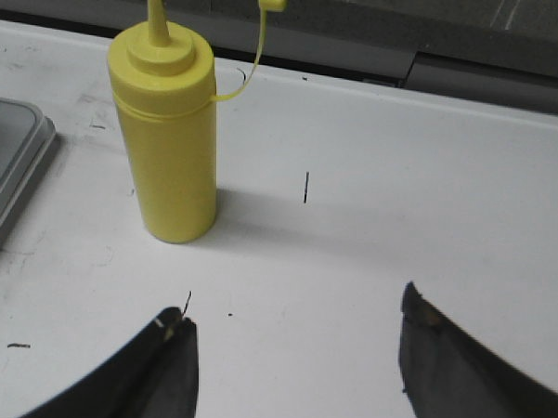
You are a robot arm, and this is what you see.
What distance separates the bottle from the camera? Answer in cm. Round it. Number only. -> 25
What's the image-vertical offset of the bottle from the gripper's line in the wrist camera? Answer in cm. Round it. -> up 6
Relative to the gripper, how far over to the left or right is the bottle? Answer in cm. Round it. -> left 7
